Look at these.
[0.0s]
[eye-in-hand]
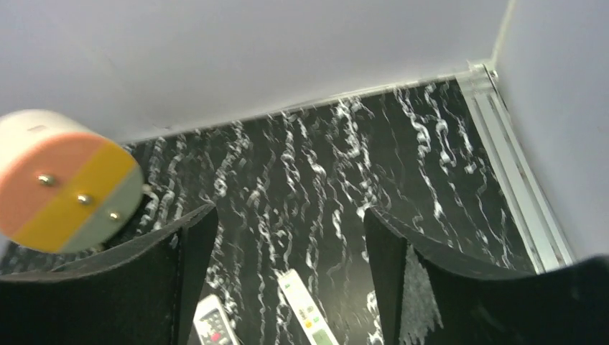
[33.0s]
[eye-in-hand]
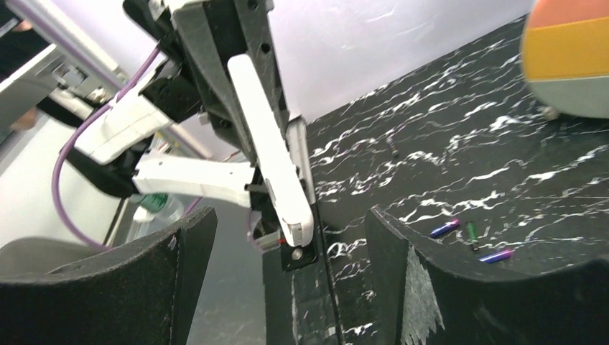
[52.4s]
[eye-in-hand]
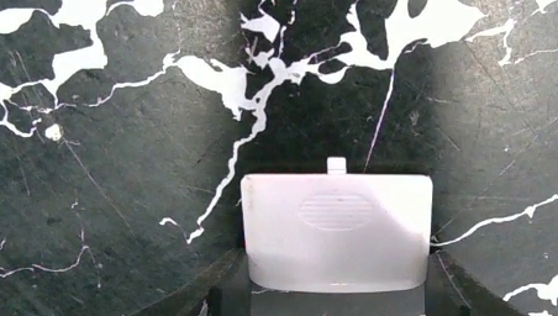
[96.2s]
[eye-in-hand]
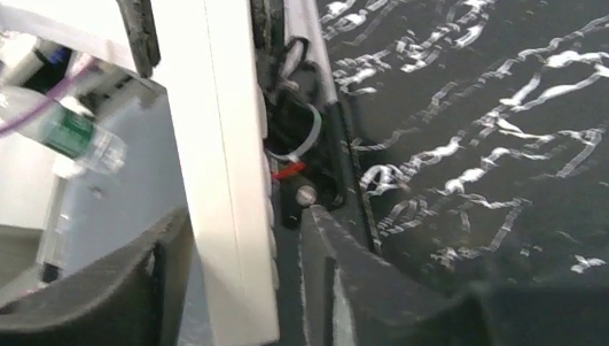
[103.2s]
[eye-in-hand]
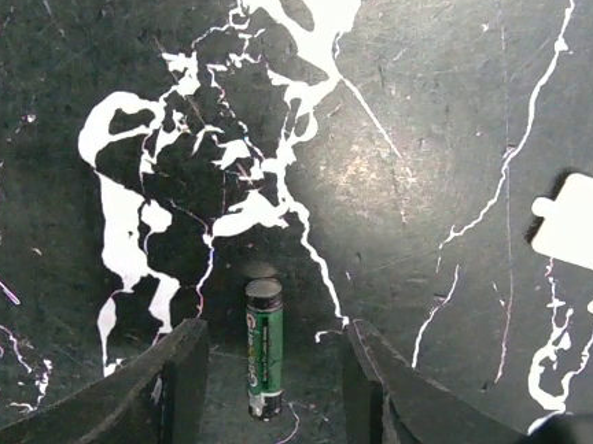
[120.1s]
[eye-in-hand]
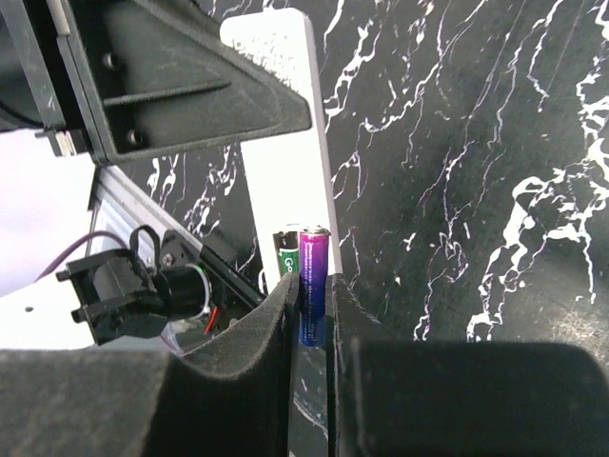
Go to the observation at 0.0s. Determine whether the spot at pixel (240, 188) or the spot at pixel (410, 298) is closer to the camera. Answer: spot at pixel (410, 298)
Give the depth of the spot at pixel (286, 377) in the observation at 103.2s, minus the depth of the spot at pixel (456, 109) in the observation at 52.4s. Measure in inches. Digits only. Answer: 1.9
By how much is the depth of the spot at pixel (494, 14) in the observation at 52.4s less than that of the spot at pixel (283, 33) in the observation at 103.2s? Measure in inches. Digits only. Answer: 0.8
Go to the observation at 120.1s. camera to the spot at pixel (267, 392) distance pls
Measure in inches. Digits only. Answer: 2.7
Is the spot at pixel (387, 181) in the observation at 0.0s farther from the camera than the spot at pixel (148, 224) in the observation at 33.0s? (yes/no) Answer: No
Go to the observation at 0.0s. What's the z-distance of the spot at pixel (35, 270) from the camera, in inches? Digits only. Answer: 27.3
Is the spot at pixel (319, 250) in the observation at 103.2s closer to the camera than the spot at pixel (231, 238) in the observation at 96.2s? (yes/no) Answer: No
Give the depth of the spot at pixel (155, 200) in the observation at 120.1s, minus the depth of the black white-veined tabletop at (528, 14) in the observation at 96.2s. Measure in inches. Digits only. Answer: 6.5
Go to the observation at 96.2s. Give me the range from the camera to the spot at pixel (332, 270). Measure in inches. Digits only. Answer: 3.7
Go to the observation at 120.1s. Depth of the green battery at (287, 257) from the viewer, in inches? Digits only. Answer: 7.6
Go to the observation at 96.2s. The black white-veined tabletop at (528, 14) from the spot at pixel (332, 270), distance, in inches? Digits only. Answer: 16.1
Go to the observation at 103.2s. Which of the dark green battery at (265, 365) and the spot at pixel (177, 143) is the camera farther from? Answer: dark green battery at (265, 365)
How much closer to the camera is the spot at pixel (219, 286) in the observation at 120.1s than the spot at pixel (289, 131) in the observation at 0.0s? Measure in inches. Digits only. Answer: 8.8
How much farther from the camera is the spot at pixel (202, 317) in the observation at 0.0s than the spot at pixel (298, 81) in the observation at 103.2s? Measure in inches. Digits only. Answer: 15.4
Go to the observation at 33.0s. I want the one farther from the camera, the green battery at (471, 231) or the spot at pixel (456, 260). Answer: green battery at (471, 231)
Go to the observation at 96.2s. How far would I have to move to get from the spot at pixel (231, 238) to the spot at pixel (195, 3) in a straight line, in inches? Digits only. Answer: 2.2
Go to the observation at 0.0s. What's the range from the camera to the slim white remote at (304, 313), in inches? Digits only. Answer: 19.4
